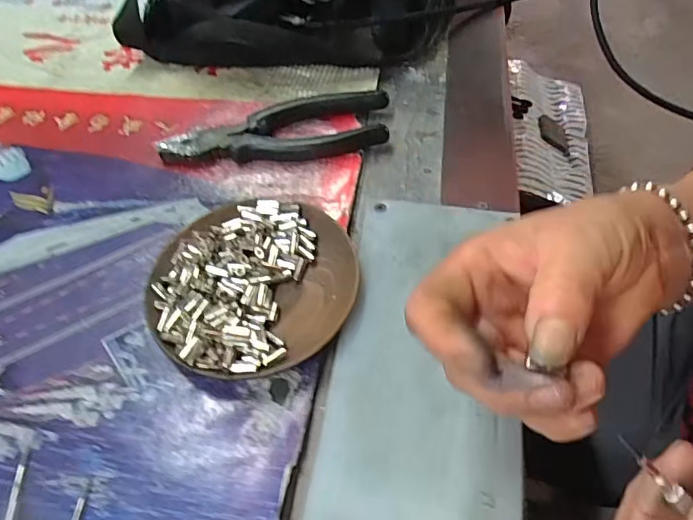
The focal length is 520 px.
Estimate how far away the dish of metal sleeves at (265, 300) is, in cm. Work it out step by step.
Edges: (146, 287), (359, 286)
Physical span across the view ≈ 12.2 cm
Apparent span = √((359 - 146)² + (287 - 286)²) = 213 px
Distance from the camera = focal length × physical span / apparent span = 520 × 12.2 / 213 = 29.8 cm
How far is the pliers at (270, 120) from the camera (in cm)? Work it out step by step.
Edges: (156, 143), (388, 105)
Physical span across the view ≈ 16.9 cm
Apparent span = √((388 - 156)² + (143 - 105)²) = 235 px
Distance from the camera = focal length × physical span / apparent span = 520 × 16.9 / 235 = 37.4 cm
